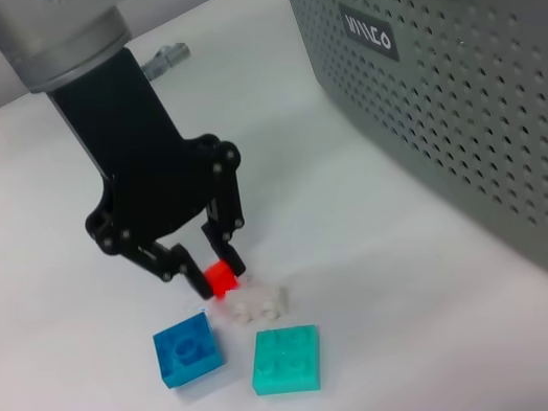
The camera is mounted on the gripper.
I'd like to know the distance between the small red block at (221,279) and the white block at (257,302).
25 millimeters.
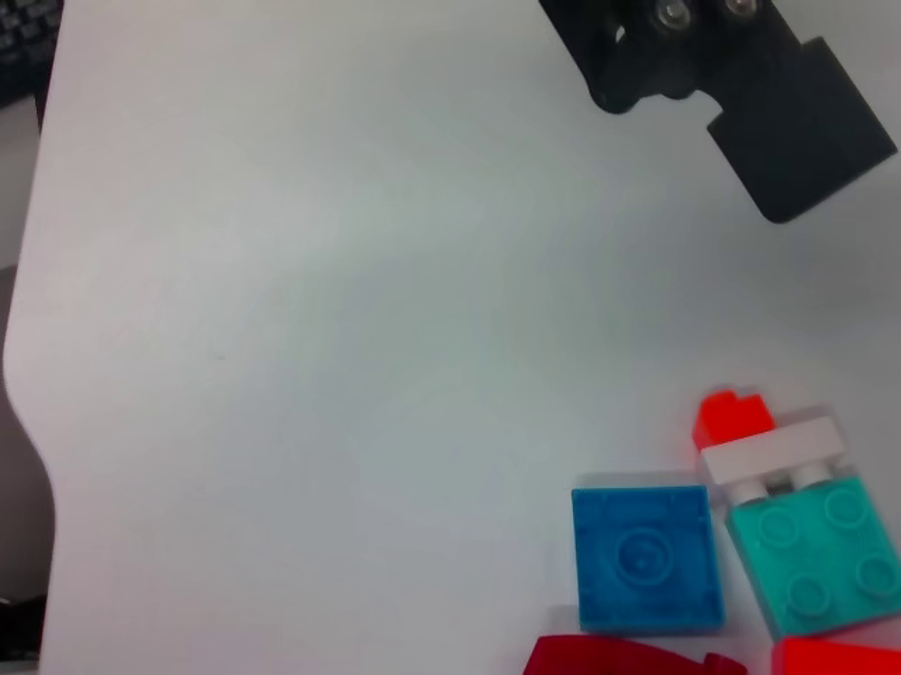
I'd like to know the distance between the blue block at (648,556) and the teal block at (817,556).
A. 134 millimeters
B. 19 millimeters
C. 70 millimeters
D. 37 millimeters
D
